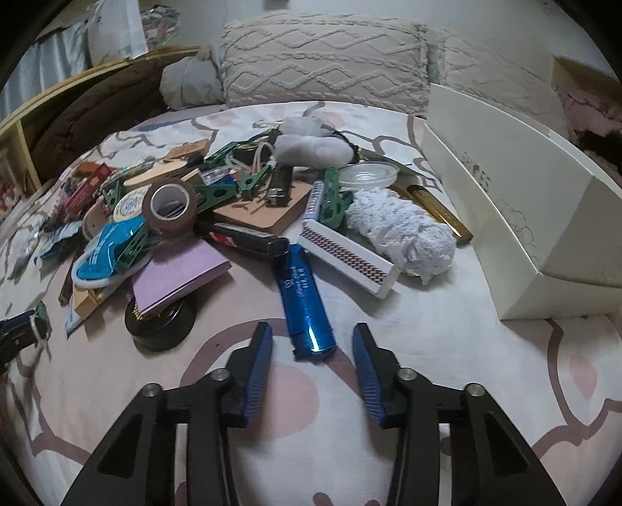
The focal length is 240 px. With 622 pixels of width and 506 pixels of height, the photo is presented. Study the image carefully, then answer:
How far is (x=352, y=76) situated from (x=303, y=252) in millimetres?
675

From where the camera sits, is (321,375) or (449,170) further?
(449,170)

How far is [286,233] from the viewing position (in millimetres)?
182

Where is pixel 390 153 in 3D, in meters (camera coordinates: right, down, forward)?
(0.107, -0.160, 0.296)

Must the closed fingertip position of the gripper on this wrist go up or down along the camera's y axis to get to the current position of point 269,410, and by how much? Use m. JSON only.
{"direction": "down", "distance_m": 0.029}

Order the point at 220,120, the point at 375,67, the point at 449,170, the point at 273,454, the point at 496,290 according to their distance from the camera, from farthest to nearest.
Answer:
the point at 375,67 > the point at 220,120 > the point at 449,170 > the point at 496,290 > the point at 273,454

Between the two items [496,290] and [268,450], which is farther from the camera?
[496,290]

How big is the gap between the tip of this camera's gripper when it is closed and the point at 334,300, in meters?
0.024

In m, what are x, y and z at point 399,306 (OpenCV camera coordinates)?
(0.052, 0.023, 0.135)

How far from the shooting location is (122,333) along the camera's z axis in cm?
12.1

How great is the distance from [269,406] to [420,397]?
0.069 meters

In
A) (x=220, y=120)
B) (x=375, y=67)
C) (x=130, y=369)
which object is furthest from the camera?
(x=375, y=67)

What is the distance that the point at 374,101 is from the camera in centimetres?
56.8

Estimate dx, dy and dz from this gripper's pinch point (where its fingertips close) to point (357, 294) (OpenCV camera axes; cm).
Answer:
(2.6, -2.1, 1.3)

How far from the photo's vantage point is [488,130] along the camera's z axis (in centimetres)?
13.5

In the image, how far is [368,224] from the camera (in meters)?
0.150

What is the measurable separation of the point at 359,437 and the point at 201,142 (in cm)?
42.6

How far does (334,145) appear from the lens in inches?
7.25

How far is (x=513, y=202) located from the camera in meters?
0.118

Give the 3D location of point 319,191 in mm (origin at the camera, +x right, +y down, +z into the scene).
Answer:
(5, -62, 187)

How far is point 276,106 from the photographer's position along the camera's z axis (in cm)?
37.2

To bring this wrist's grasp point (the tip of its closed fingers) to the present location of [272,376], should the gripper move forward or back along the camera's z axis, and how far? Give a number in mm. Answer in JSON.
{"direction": "back", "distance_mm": 21}

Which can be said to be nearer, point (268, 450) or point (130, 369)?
point (268, 450)

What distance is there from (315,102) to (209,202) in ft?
1.047

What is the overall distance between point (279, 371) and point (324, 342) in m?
0.027

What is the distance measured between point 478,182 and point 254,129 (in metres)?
0.352

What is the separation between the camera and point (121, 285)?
0.476ft
